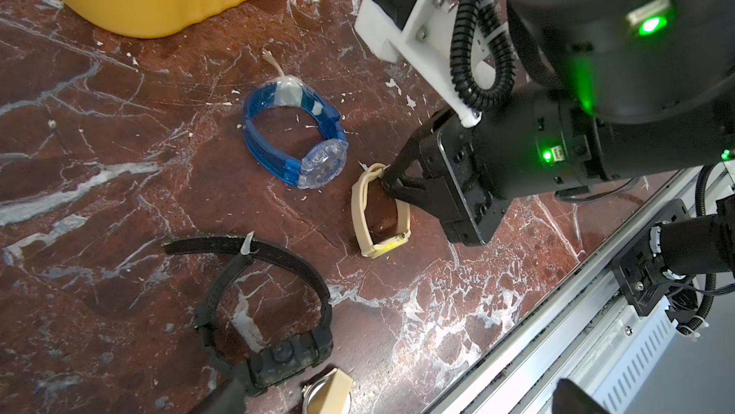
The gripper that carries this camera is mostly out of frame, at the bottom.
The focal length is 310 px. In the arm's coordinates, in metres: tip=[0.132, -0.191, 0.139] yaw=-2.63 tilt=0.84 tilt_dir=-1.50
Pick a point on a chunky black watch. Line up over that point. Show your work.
Chunky black watch: pixel (277, 362)
Spot straight below the gripper: (331, 359)
Offset right in the picture ≈ -0.030 m
Offset up in the picture ≈ 0.001 m
Picture right, in the arm's axes = (cos(yaw), sin(yaw)) = (cos(-2.63), sin(-2.63)) = (-0.872, -0.490)
Picture up, in the arm's axes = (-sin(yaw), cos(yaw)) = (0.490, -0.872)
Move = offset right × picture right + offset up × picture up = -0.030 × (-0.872, -0.490) + 0.001 × (0.490, -0.872) = (0.027, 0.014) m
New position = tip + move = (0.132, -0.191) + (0.027, 0.014) = (0.159, -0.177) m
Distance to move = √(0.027² + 0.014²) = 0.030 m
Lined up before moving (within 0.02 m)? 0.030 ≥ 0.02, so no
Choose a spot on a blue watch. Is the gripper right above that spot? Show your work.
Blue watch: pixel (310, 172)
Spot straight below the gripper: (331, 359)
Offset right in the picture ≈ -0.019 m
Offset up in the picture ≈ 0.109 m
Picture right, in the arm's axes = (cos(yaw), sin(yaw)) = (cos(-2.63), sin(-2.63)) = (-0.872, -0.490)
Picture up, in the arm's axes = (-sin(yaw), cos(yaw)) = (0.490, -0.872)
Move = offset right × picture right + offset up × picture up = -0.019 × (-0.872, -0.490) + 0.109 × (0.490, -0.872) = (0.070, -0.086) m
New position = tip + move = (0.132, -0.191) + (0.070, -0.086) = (0.202, -0.277) m
Distance to move = √(0.070² + (-0.086)²) = 0.111 m
Lined up (within 0.02 m)? 0.111 ≥ 0.02, so no
